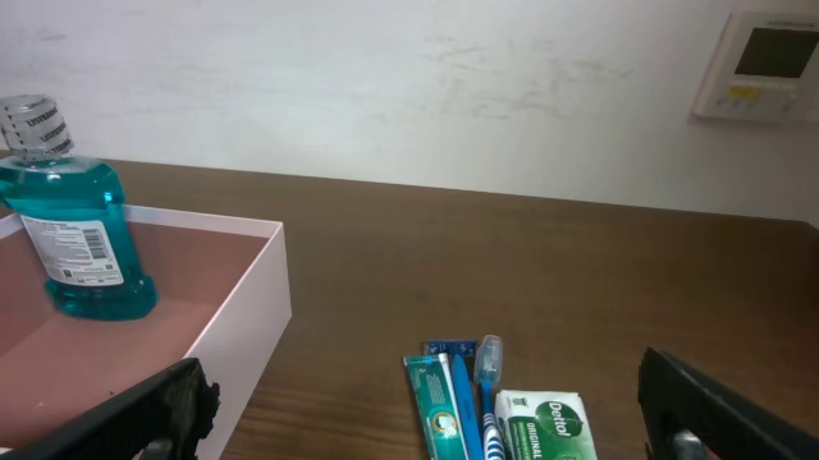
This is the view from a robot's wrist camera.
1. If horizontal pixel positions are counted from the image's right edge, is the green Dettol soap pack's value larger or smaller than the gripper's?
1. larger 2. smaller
2. smaller
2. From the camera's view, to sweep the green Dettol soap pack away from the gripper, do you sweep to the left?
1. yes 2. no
2. no
